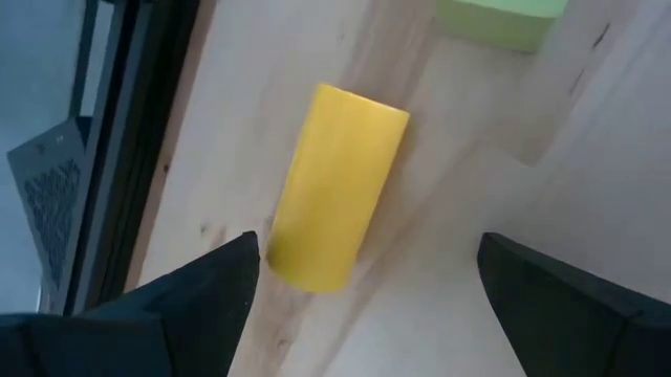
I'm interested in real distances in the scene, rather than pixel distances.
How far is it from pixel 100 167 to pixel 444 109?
0.150 m

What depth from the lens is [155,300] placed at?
6.3 cm

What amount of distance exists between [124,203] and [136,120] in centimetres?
4.2

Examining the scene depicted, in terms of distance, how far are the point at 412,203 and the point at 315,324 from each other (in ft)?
0.216

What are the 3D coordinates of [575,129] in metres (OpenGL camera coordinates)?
(0.066, 0.017, -0.094)

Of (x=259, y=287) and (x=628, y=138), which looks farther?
(x=259, y=287)

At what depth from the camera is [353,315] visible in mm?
132

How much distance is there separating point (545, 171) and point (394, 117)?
0.156ft

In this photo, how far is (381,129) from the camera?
0.305 feet

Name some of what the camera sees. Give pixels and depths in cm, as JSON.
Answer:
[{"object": "yellow block", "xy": [338, 186], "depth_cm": 9.6}, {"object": "green block", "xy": [502, 20], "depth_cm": 7.8}]

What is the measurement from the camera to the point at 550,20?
0.234 ft

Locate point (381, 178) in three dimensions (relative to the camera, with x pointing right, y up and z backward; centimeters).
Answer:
(1.3, 0.4, -10.0)

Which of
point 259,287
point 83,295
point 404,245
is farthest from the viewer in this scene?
point 83,295

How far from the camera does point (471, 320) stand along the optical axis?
114 mm

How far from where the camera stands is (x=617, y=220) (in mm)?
94

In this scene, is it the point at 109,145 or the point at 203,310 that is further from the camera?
the point at 109,145

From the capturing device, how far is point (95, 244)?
16.7cm

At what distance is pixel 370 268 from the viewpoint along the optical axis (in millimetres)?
126
